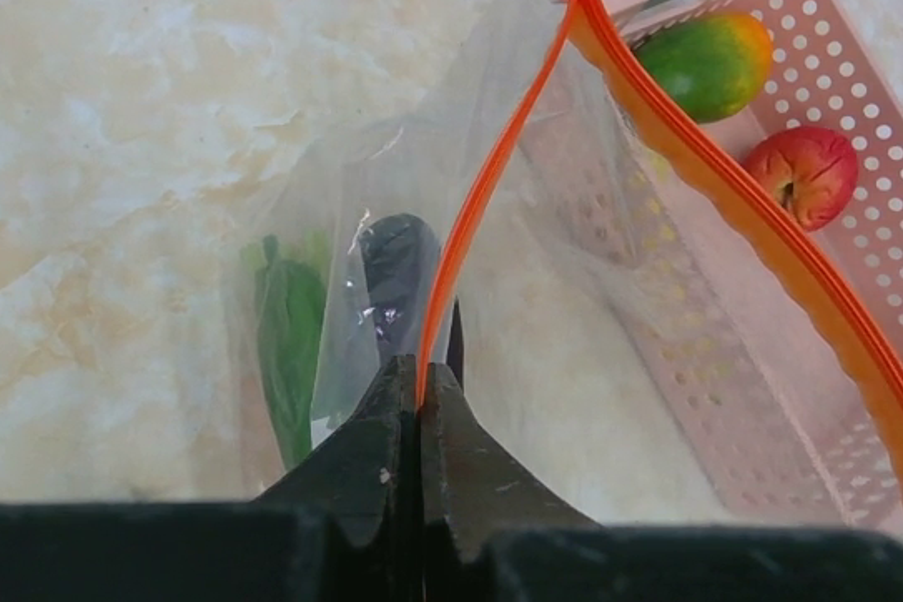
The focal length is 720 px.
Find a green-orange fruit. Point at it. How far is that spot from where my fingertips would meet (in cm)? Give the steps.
Where the fingertips would meet: at (415, 381), depth ≈ 14.9 cm
Green-orange fruit: at (705, 59), depth ≈ 41.4 cm
Ahead = object depth - fingertip depth = 41.4 - 14.9 = 26.5 cm
Right of the fingertips ≈ 16.8 cm
Down from the fingertips ≈ -15.2 cm
Total distance = sqrt(ahead^2 + right^2 + down^2) = sqrt(26.5^2 + 16.8^2 + (-15.2)^2) = 34.9 cm
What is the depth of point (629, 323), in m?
0.411
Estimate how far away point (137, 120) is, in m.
0.339
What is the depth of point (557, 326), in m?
0.398
